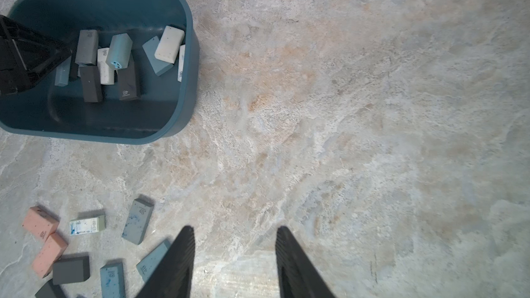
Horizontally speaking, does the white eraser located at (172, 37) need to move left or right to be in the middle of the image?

right

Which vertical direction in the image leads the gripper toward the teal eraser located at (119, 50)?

up

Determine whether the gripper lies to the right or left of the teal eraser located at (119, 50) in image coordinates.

right

